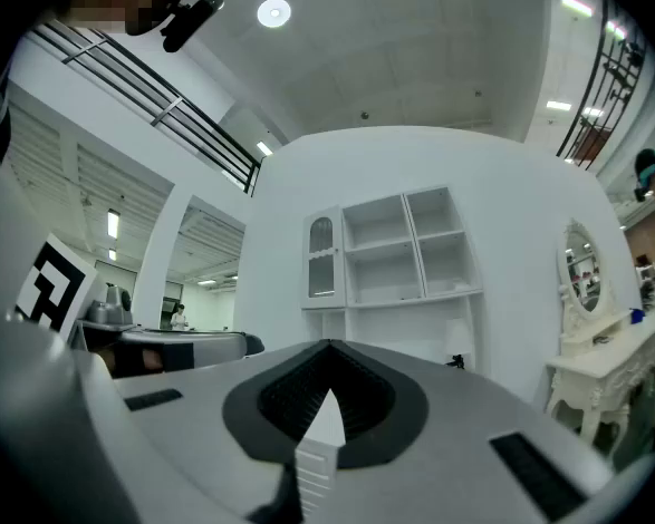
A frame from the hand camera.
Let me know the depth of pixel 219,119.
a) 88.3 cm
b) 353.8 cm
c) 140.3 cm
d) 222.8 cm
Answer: d
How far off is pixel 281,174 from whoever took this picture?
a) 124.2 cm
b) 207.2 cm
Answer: b
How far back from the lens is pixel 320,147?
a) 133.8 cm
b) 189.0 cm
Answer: b
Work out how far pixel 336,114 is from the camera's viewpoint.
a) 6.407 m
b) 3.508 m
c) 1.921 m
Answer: b
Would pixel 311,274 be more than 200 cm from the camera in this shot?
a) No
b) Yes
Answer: a
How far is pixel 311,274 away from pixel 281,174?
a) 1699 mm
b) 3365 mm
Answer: a
